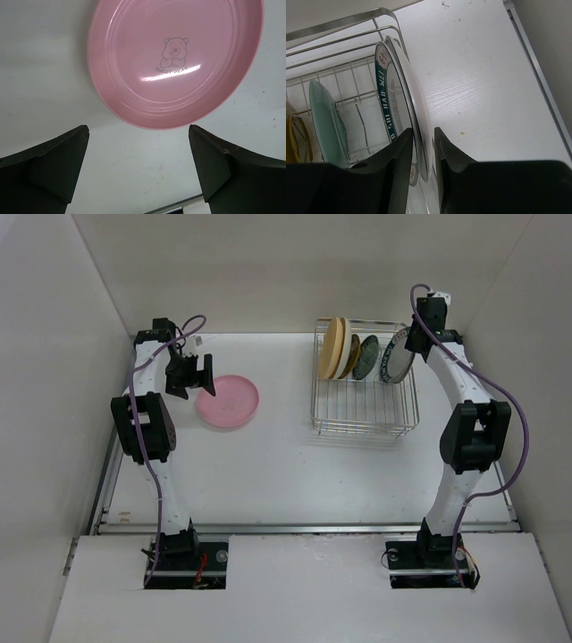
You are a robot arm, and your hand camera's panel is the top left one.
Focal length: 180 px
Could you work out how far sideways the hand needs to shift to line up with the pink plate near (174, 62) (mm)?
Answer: 43 mm right, approximately.
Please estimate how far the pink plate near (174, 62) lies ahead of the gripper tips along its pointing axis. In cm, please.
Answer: Roughly 9.6 cm.
